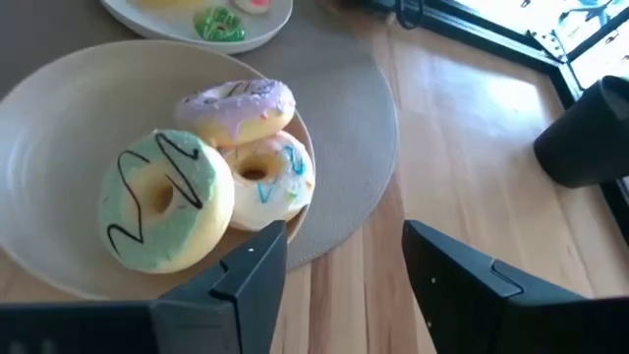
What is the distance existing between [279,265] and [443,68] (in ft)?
1.39

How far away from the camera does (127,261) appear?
16.9 centimetres

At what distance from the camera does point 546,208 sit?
371mm

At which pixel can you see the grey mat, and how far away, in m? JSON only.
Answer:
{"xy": [359, 128], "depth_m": 0.326}

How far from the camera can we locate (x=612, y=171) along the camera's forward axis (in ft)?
1.16

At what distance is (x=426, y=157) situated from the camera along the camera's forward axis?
0.34 metres

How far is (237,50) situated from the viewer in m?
0.30

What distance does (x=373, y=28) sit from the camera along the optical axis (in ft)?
1.38

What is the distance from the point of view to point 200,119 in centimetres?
19.5

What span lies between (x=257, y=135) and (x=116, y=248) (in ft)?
0.34

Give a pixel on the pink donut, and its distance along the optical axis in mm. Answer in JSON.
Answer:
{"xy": [241, 98], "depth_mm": 200}

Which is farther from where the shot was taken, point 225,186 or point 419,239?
point 225,186

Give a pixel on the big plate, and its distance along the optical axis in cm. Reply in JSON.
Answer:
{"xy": [44, 147], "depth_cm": 20.3}

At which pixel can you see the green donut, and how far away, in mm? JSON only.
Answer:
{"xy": [161, 201], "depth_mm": 180}

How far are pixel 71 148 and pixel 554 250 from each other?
453 millimetres

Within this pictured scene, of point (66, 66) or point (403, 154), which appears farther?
point (403, 154)

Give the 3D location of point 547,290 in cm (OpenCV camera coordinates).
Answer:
(4.3, 2.1, 6.0)

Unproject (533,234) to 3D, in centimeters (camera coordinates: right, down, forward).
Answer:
(23.1, 6.0, 34.3)

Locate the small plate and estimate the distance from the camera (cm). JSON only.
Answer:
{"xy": [277, 23], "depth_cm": 33.4}

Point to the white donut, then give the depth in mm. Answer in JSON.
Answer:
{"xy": [270, 177], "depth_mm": 213}

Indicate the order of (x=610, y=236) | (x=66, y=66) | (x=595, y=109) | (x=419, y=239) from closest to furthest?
1. (x=419, y=239)
2. (x=66, y=66)
3. (x=595, y=109)
4. (x=610, y=236)

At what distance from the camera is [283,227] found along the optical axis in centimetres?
10.0

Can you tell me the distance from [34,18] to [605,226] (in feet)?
2.08
